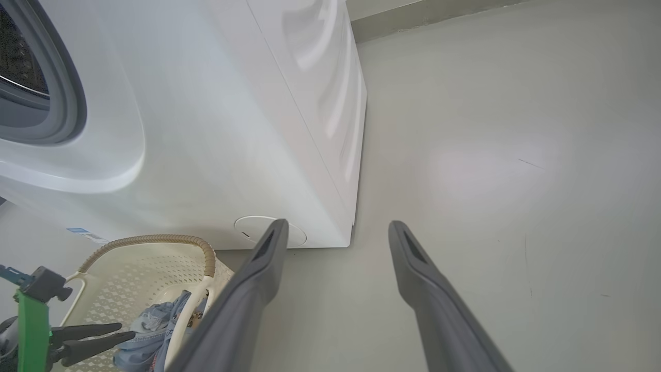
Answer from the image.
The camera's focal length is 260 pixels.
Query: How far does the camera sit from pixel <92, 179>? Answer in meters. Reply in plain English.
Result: In this image, the depth of pixel <92, 179> is roughly 0.343 m.
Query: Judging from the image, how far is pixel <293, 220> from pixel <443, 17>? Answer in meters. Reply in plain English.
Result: Measured in 3D, the distance from pixel <293, 220> to pixel <443, 17> is 0.787 m.
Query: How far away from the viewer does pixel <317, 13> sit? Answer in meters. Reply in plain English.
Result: The estimated depth of pixel <317, 13> from the camera is 0.315 m.
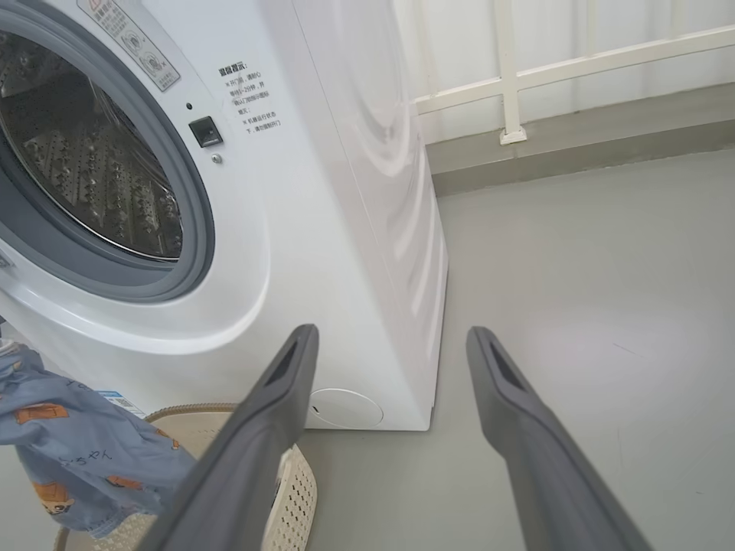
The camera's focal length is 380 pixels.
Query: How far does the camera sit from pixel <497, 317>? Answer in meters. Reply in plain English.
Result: In this image, the depth of pixel <497, 317> is roughly 0.659 m.
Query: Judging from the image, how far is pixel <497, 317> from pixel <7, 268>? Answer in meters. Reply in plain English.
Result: Measured in 3D, the distance from pixel <497, 317> to pixel <7, 268> is 0.720 m.
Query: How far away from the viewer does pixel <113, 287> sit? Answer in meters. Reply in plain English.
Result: The estimated depth of pixel <113, 287> from the camera is 0.470 m.
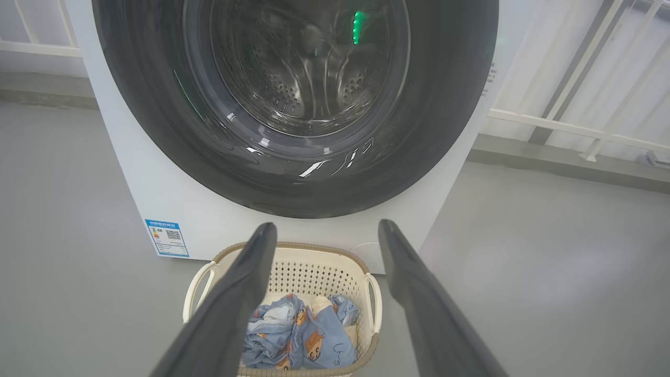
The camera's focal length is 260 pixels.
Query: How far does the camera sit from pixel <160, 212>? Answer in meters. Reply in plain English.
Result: In this image, the depth of pixel <160, 212> is roughly 0.491 m.
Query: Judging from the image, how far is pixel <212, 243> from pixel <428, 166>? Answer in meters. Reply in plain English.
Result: Measured in 3D, the distance from pixel <212, 243> to pixel <428, 166> is 0.451 m.
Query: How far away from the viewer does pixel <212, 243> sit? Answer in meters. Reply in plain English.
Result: The estimated depth of pixel <212, 243> from the camera is 0.543 m.
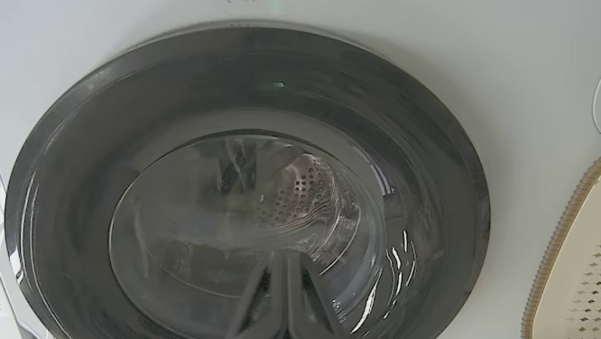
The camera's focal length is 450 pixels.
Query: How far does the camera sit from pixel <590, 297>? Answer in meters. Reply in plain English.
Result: In this image, the depth of pixel <590, 297> is roughly 0.492 m.
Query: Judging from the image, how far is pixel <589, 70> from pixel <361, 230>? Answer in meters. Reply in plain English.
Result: Measured in 3D, the distance from pixel <589, 70> to pixel <361, 230> is 0.262 m.
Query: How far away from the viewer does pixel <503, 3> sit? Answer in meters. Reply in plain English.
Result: The estimated depth of pixel <503, 3> from the camera is 0.383 m.
